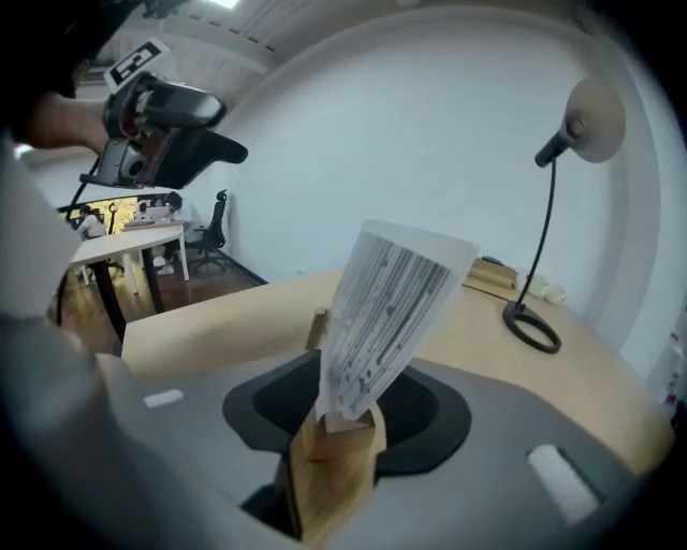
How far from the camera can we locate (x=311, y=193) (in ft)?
3.778

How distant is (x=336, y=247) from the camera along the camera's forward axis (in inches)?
43.80

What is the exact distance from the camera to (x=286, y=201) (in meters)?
1.337

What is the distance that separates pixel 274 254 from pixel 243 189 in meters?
1.049

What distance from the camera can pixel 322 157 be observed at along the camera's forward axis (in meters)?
1.036

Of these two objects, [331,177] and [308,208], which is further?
[308,208]

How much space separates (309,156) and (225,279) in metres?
1.954

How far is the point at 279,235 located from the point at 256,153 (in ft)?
3.659

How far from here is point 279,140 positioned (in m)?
1.264

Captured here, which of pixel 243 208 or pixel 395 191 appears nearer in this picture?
pixel 395 191

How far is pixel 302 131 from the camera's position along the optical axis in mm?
1098

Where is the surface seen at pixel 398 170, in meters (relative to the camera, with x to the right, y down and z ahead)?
(0.290, -0.555, 0.777)

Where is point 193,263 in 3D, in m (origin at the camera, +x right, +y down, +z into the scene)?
(-2.427, -0.136, 2.042)

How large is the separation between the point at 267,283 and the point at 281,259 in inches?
17.46

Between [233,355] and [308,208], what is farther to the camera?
[308,208]

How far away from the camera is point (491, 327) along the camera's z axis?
0.776ft

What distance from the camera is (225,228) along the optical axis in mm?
2189
